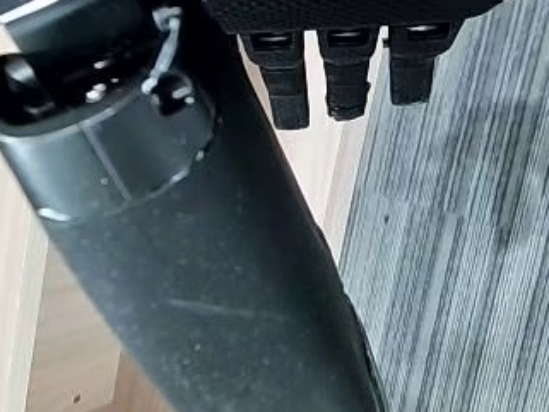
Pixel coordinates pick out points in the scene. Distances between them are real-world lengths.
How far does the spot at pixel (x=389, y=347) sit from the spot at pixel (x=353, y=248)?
13.4 cm
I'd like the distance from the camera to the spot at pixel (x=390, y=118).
66.8 cm
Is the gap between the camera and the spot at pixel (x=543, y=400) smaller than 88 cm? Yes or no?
yes
